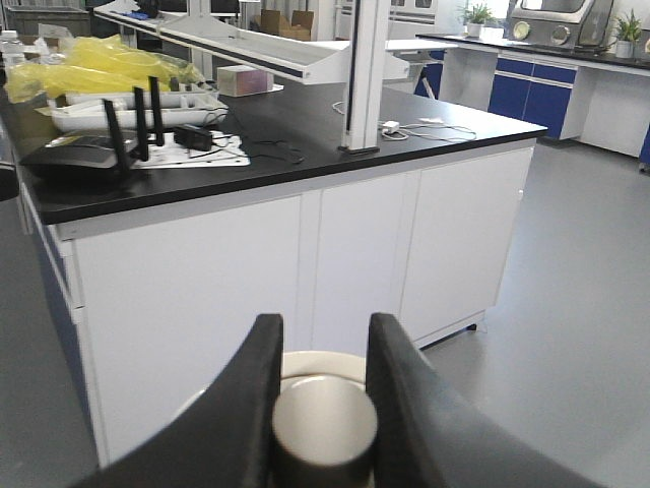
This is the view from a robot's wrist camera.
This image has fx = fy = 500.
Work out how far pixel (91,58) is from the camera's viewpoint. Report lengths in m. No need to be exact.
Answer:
1.6 m.
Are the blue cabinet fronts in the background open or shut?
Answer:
The blue cabinet fronts are shut.
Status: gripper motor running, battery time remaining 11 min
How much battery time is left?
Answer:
11 min
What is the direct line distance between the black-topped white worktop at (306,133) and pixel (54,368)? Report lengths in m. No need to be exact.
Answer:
1.1 m.
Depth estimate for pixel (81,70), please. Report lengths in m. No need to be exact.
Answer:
1.5 m.
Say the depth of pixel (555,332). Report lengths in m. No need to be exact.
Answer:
2.0 m.
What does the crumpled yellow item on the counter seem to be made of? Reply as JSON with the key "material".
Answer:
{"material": "plastic"}
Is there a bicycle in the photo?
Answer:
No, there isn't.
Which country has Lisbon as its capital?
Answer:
Portugal
